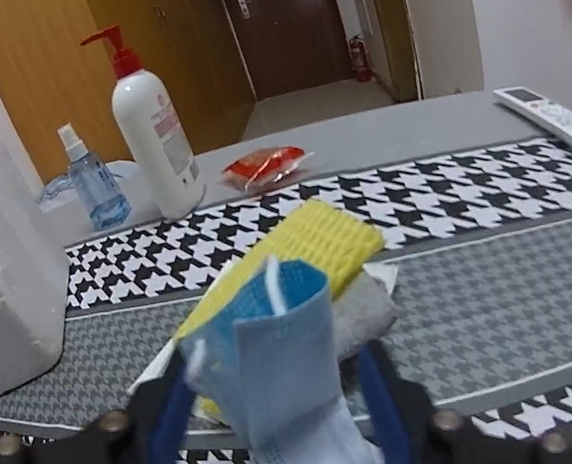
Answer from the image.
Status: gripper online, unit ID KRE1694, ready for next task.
Q: Give the depth of the spot at <324, 37> relative to the camera. Tell me briefly.
A: About 3.38 m.
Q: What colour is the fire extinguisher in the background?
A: Red
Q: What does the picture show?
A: A gripper holds a blue face mask over a table with a patterned cloth, with a yellow sponge-like item, bottles, a red packet and a remote control nearby.
Q: i need the depth for the pale blue face mask at <291, 325>
Tell me briefly.
A: About 0.10 m from the camera.
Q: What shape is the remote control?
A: Long and rectangular
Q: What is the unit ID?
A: KRE1694
